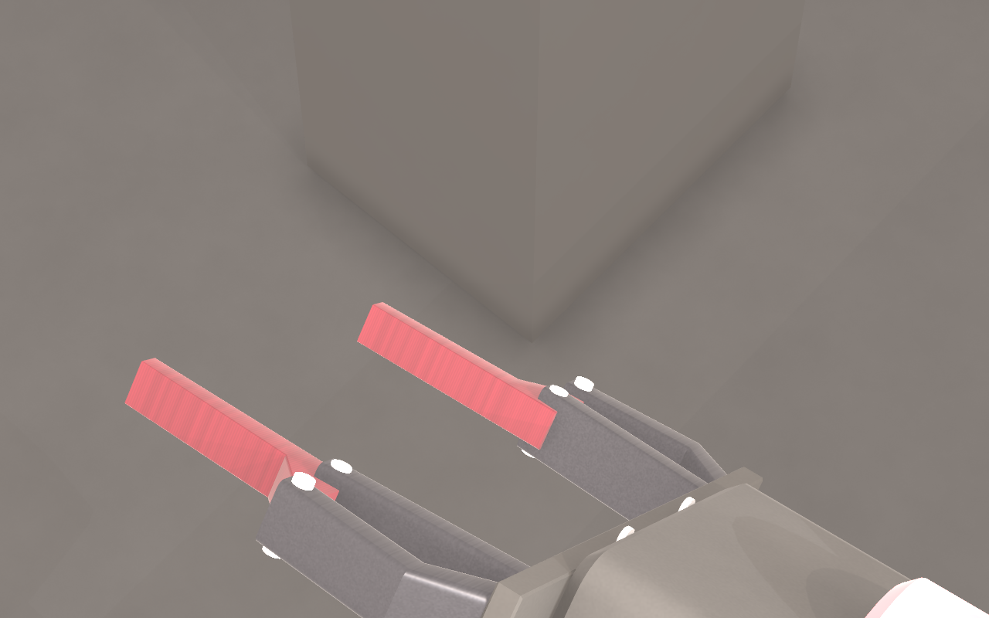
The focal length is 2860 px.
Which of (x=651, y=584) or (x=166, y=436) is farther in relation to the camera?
(x=166, y=436)

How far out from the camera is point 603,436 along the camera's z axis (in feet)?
2.15

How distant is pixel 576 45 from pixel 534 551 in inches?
13.95

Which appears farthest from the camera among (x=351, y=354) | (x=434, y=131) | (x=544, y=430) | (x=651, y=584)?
(x=351, y=354)

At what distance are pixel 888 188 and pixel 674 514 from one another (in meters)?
1.32

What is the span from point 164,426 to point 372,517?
0.167ft

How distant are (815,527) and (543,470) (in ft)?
3.87

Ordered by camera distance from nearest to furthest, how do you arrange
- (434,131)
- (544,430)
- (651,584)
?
(651,584)
(544,430)
(434,131)

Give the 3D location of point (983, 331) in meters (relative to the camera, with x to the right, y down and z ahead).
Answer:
(0.316, 0.015, 1.848)

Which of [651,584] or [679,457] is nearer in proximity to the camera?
[651,584]

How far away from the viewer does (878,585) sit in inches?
23.86

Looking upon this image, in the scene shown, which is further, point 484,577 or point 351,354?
point 351,354

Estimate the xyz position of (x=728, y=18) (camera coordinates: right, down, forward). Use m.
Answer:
(0.143, -0.178, 1.750)

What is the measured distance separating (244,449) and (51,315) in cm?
130.0

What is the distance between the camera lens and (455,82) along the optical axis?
1.65 metres

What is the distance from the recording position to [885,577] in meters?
0.61

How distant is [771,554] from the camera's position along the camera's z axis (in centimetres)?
59.7

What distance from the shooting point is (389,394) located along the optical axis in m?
1.83

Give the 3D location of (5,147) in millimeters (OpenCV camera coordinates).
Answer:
(-328, -108, 1916)

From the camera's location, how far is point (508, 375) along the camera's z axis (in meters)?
0.67

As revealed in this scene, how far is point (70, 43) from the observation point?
1.96 metres

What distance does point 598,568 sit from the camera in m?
0.56

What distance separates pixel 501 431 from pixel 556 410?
1154 mm
